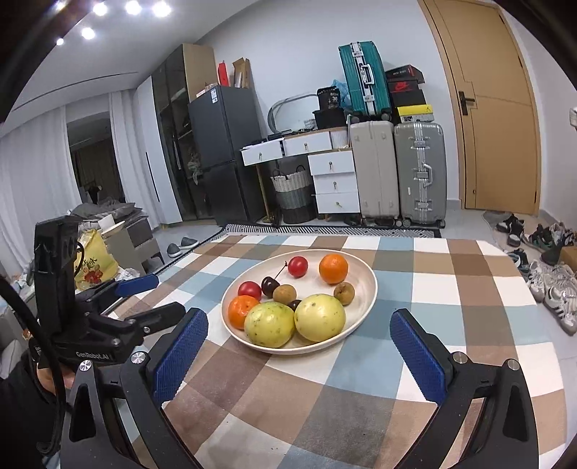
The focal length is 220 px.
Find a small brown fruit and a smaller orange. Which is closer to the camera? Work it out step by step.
Small brown fruit: pixel (343, 293), depth ≈ 29.0 cm
Smaller orange: pixel (333, 267), depth ≈ 32.4 cm
Depths: 29.0 < 32.4
Closer to the camera: small brown fruit
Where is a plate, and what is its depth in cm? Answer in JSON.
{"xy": [361, 277], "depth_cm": 32.8}
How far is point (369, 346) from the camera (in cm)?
22.9
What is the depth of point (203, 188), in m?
2.706
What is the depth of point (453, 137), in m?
1.551
